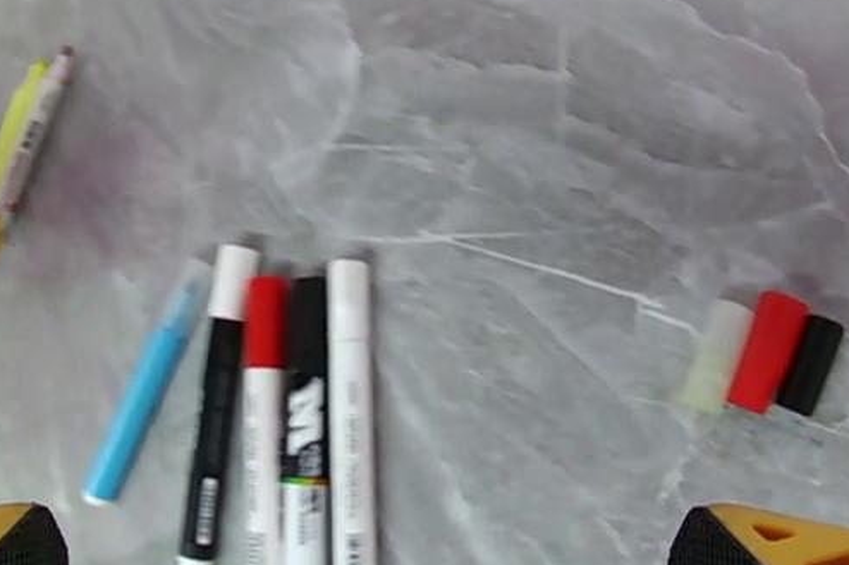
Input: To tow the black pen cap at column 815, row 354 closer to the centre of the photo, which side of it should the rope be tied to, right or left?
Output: left
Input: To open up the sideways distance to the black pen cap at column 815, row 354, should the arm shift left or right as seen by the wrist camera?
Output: left
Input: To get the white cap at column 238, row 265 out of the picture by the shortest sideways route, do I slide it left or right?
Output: left
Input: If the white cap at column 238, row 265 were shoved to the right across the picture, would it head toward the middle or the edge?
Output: the middle
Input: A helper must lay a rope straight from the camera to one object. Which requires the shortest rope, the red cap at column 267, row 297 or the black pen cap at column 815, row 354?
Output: the black pen cap
